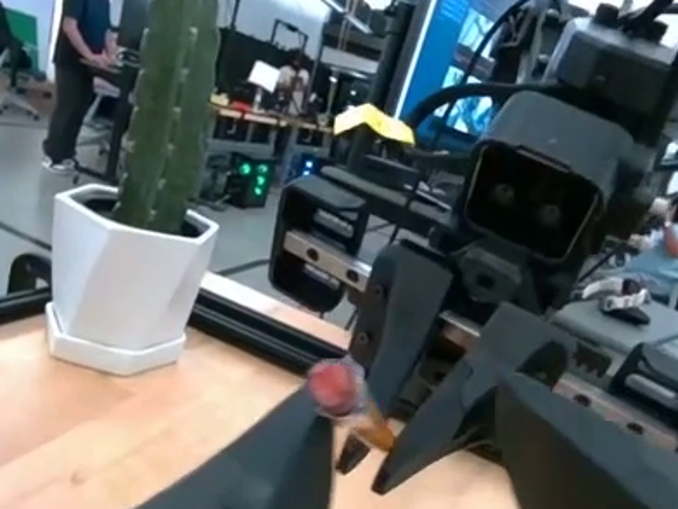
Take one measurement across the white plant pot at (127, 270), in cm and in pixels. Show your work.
Actual span ≈ 12.6 cm
Edges: (52, 263), (193, 304)
Span in pixels = √((193 − 52)² + (304 − 263)²) = 147 px
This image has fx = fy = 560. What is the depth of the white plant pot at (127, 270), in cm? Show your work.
Depth = focal length × actual span / span in pixels = 560 × 12.6 / 147 = 48.0 cm
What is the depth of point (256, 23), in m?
5.07
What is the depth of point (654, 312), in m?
1.16
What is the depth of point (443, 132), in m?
1.24
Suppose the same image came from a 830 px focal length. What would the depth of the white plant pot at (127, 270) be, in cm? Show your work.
Depth = focal length × actual span / span in pixels = 830 × 12.6 / 147 = 71.1 cm
